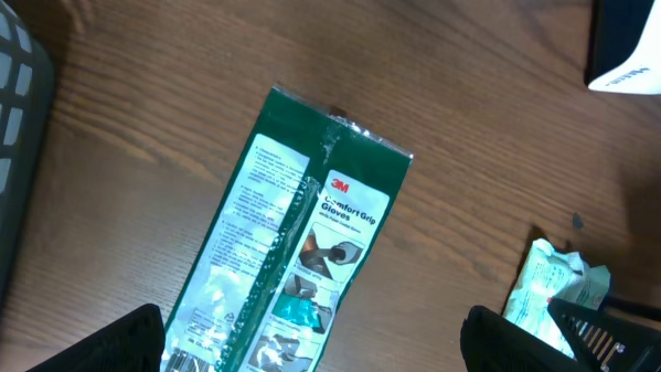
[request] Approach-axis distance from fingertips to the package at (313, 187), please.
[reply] ~209 mm
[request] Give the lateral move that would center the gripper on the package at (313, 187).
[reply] Right: 3 mm
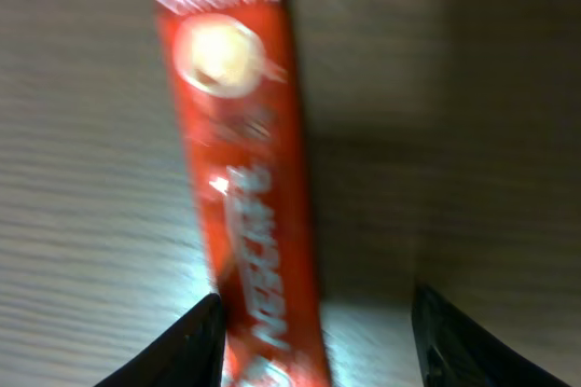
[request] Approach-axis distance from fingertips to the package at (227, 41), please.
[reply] ~15 mm
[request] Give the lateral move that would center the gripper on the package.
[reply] Left: 19 mm
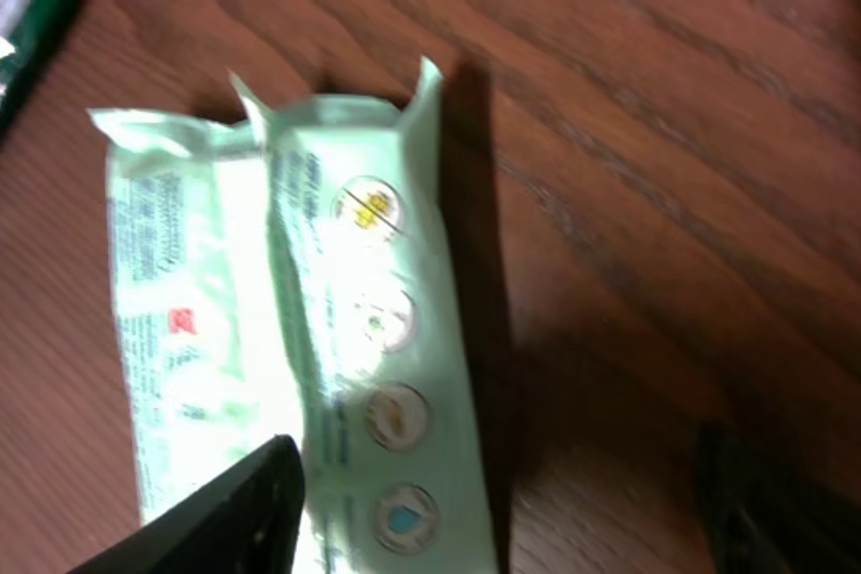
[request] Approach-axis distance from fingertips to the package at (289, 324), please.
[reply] ~12 mm
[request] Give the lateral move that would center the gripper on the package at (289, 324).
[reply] Left: 36 mm
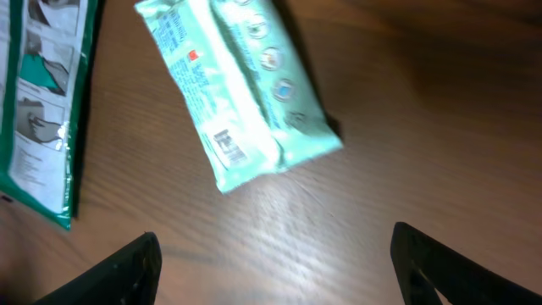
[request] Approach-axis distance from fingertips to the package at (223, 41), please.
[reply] ~93 mm
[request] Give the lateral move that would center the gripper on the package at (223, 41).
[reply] Left: 26 mm
